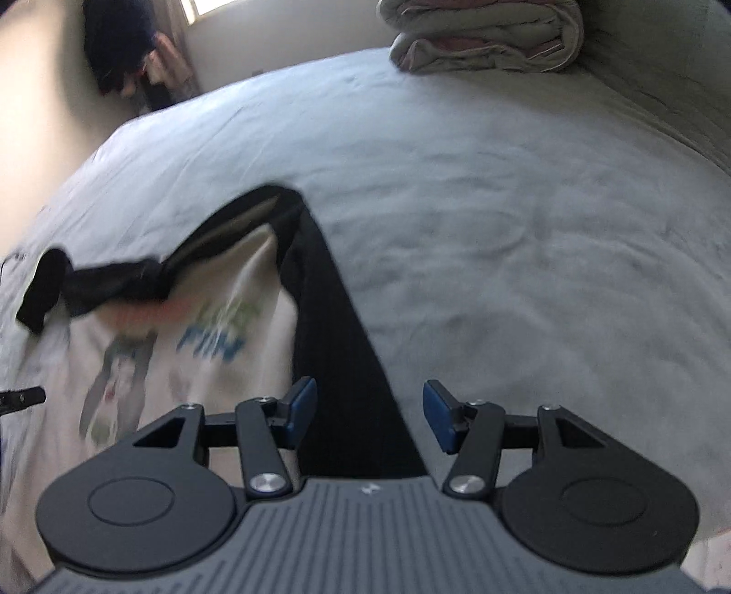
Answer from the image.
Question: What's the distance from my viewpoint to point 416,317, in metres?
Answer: Somewhere near 0.22 m.

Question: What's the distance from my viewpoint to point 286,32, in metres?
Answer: Somewhere near 1.62 m.

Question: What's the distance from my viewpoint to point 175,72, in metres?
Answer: Somewhere near 1.63 m.

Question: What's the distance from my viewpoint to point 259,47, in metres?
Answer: Somewhere near 1.69 m.

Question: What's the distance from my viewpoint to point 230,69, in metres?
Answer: Somewhere near 1.80 m.

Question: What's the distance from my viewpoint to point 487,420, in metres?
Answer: Somewhere near 0.08 m.

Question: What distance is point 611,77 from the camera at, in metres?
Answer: Its depth is about 0.47 m.

